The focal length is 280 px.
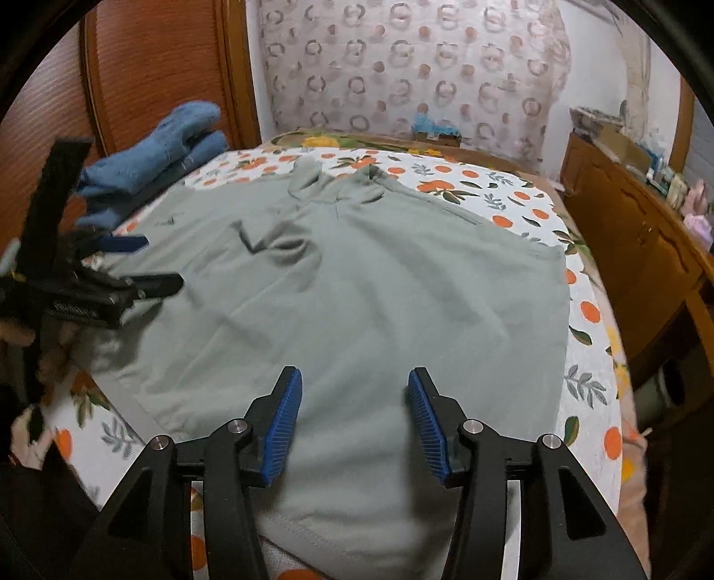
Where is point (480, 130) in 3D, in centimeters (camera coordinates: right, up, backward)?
(90.3, 126.0, -154.3)

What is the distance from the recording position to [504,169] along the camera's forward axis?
1063 mm

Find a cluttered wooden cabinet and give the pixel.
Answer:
(647, 250)

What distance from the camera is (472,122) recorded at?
1.520m

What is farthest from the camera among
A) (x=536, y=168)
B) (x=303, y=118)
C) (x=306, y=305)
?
(x=303, y=118)

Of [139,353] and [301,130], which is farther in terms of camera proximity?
[301,130]

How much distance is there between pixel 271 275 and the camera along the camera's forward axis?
0.562 feet

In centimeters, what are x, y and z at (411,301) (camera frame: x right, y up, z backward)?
(3.2, 0.4, -15.1)

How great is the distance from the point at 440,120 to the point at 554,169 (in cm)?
94.0

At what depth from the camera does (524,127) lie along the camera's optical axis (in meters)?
1.381

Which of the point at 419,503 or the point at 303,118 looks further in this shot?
the point at 303,118

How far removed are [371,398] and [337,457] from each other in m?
0.030

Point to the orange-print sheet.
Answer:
(589, 312)

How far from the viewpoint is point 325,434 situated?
0.103 meters

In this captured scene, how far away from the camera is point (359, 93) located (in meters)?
1.616

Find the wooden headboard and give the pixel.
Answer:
[156, 67]

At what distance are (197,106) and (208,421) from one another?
524 mm

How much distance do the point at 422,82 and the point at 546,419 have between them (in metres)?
2.142

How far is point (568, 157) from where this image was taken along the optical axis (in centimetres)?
135.3

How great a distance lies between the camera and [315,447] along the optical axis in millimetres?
99
